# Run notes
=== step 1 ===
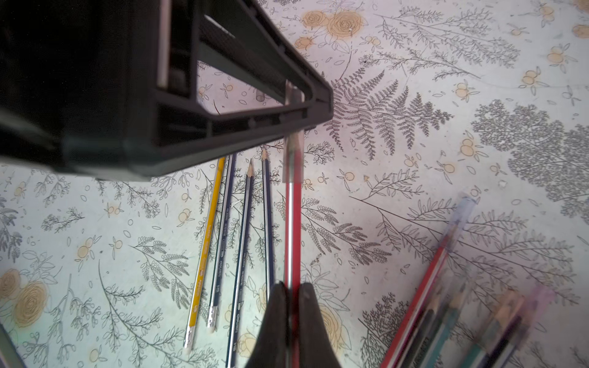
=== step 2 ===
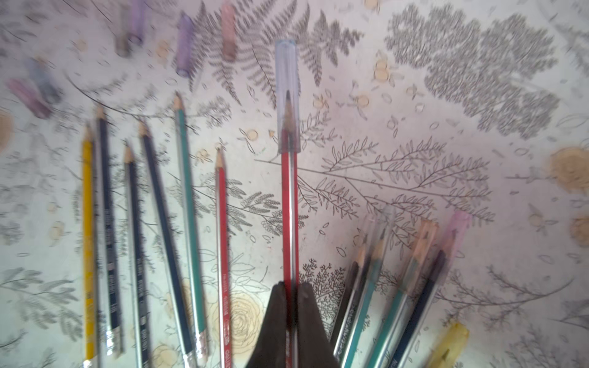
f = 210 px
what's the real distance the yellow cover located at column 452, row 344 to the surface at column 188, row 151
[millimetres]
221
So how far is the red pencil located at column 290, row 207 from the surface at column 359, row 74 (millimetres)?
126
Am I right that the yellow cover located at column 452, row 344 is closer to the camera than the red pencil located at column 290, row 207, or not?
no
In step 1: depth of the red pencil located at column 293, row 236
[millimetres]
92
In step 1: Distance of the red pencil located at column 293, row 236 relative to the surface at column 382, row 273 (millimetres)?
119
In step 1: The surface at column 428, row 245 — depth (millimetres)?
173
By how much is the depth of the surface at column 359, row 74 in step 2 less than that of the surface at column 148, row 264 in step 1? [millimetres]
42
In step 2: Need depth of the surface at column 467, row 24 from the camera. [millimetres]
161
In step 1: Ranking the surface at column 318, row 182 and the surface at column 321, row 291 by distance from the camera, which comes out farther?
surface at column 318, row 182
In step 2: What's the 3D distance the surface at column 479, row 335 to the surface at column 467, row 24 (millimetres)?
209
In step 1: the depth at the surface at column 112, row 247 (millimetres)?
215
